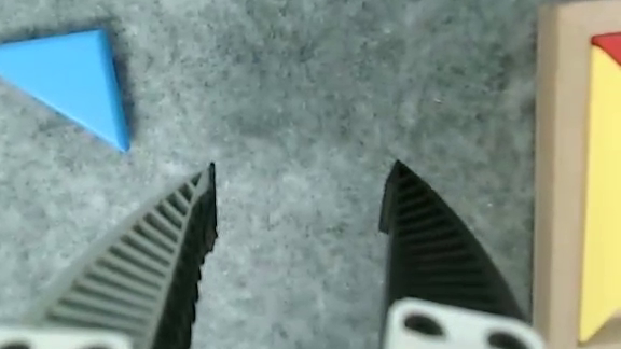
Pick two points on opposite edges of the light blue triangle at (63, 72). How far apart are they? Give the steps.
Actual span ~ 2.3 cm
Edges: (46, 103), (89, 30)
Span in pixels = sqrt((89 - 46)**2 + (103 - 30)**2) = 85 px
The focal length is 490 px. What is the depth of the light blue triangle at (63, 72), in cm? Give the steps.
Depth = focal length * actual span / span in pixels = 490 * 2.3 / 85 = 13.3 cm
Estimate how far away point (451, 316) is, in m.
0.075
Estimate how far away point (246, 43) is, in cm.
13.1
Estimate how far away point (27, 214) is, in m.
0.142
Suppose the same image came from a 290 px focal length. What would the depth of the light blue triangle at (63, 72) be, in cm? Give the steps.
Depth = focal length * actual span / span in pixels = 290 * 2.3 / 85 = 7.8 cm
